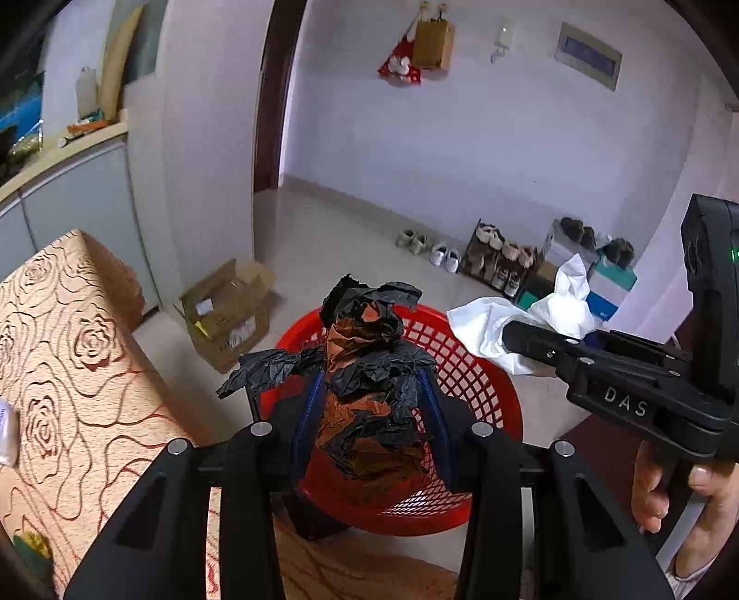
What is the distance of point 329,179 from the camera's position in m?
1.917

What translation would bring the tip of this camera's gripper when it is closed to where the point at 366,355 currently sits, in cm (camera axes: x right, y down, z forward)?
(-0.1, -1.4, -0.9)

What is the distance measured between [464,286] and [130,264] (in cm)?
156.4

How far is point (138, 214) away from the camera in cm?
65.4

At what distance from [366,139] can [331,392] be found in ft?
6.143

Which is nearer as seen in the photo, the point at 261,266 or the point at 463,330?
the point at 463,330

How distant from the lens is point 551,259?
4.259ft

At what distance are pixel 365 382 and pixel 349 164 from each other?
6.408 feet

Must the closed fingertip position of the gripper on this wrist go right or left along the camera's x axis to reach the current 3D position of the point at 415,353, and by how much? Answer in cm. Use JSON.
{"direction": "right", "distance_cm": 2.1}

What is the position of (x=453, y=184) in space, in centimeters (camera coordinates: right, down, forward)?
(50.3, -73.4, 154.7)

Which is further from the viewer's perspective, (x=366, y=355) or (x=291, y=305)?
(x=291, y=305)

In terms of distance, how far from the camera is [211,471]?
62 millimetres

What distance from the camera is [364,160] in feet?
5.632

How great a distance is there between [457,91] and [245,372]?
1.715 m

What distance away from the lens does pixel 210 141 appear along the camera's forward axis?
56.4 centimetres

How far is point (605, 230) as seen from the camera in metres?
1.195

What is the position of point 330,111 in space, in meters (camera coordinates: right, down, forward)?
(-0.267, -1.324, 1.589)

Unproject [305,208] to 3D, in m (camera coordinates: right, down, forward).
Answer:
(-0.434, -0.661, 1.812)

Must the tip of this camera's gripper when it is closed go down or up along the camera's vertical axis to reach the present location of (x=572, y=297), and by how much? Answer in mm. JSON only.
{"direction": "up", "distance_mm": 41}

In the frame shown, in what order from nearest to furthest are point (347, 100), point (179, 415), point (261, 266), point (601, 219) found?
point (179, 415) → point (261, 266) → point (601, 219) → point (347, 100)

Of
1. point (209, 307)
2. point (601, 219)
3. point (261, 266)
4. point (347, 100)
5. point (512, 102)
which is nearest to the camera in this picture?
point (209, 307)

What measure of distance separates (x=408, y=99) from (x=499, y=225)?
0.936 m

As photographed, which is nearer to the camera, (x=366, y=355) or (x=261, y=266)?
(x=366, y=355)

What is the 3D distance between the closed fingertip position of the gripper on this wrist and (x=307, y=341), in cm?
11.0

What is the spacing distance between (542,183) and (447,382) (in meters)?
1.541

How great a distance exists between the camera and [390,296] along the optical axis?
0.409 feet

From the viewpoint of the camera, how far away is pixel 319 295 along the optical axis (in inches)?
48.42
